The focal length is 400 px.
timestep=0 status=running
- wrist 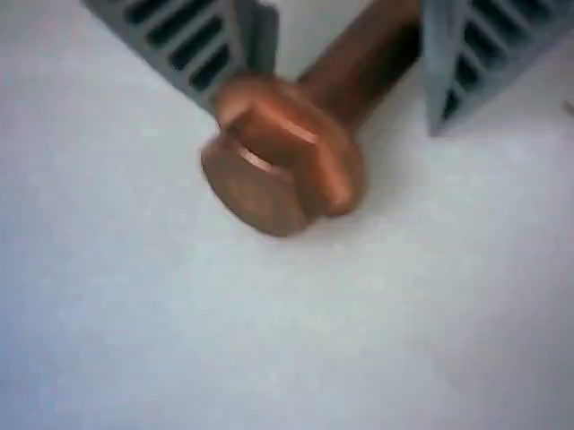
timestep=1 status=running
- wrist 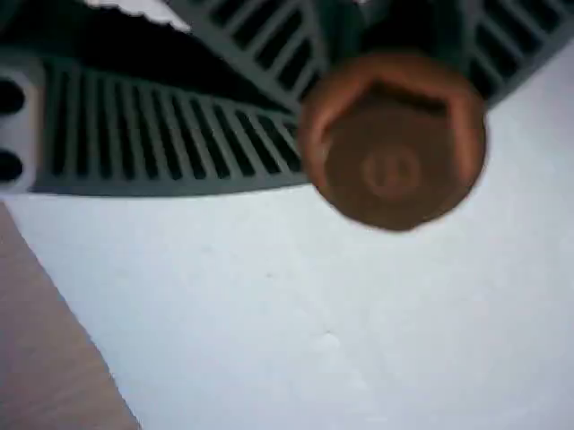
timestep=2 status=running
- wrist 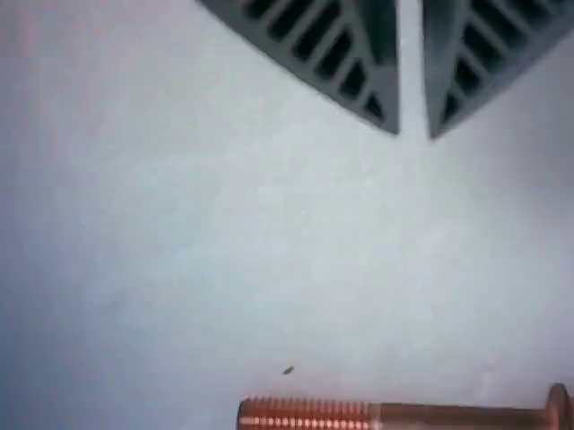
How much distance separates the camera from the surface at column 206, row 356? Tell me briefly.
Estimated at 199 mm.
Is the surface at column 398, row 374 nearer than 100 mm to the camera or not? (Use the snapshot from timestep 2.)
No
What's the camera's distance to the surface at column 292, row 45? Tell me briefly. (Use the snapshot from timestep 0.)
Maybe 125 mm.
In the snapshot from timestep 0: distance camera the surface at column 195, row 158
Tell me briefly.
Approximately 139 mm.
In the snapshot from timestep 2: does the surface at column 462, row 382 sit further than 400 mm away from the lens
No
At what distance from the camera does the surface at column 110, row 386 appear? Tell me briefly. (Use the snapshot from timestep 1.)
Roughly 218 mm.
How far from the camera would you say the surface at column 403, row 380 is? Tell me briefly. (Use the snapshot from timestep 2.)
193 mm or so.
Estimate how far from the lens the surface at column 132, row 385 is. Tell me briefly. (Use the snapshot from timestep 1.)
About 219 mm.
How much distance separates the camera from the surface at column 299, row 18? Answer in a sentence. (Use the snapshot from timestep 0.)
The surface at column 299, row 18 sits about 121 mm away.
